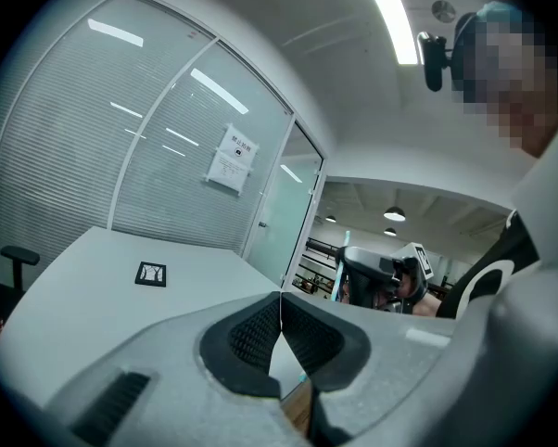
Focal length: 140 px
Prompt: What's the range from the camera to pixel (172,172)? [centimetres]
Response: It's roughly 76 cm from the lens.

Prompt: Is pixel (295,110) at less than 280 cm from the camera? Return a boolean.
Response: true

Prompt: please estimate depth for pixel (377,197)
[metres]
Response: Around 4.52 m.

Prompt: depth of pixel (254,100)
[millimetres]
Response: Around 1004 mm.

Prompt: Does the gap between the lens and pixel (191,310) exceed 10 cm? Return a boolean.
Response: true

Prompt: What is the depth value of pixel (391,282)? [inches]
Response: Roughly 6 in from the viewpoint.

